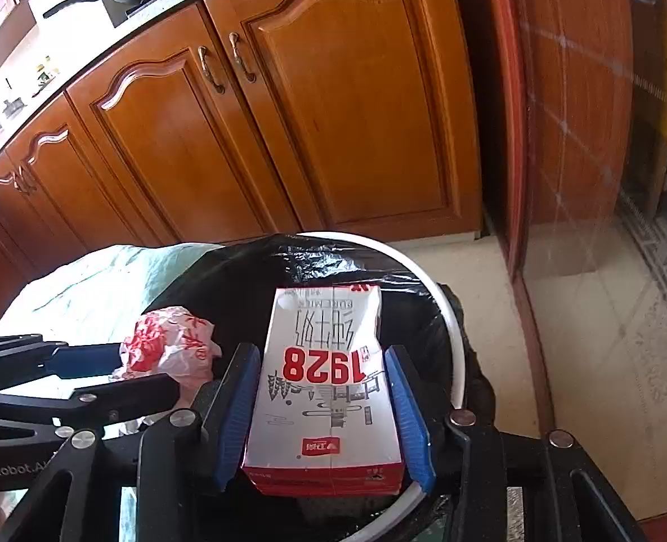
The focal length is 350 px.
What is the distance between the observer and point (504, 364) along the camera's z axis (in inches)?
24.64

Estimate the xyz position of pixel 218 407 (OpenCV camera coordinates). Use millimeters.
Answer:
(-29, 35, 80)

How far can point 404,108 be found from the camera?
2.030 ft

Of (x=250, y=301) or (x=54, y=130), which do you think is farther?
(x=54, y=130)

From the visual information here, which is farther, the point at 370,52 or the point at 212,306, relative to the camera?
the point at 370,52

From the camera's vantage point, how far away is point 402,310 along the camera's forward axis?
0.193 metres

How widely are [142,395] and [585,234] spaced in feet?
1.485

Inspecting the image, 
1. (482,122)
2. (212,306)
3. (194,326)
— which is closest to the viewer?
(194,326)

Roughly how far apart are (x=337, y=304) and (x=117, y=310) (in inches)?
10.61

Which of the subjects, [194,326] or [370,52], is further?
[370,52]

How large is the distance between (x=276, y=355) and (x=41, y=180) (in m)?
1.216

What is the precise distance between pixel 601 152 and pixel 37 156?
131.2 cm

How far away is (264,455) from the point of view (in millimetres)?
89

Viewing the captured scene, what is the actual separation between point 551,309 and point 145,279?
23.20 inches

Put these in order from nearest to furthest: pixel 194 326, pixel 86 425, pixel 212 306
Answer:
pixel 86 425
pixel 194 326
pixel 212 306

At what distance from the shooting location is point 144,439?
0.205 feet

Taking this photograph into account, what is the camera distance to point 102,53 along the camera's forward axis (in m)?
0.530

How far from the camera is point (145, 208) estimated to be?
0.875m

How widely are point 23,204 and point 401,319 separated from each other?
4.655 ft

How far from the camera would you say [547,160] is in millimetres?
425

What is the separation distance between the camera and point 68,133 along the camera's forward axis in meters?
0.688

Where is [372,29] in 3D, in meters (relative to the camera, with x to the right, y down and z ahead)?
(0.076, -0.430, 0.508)

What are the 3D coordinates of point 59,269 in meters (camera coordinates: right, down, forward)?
(-0.583, 0.001, 0.570)
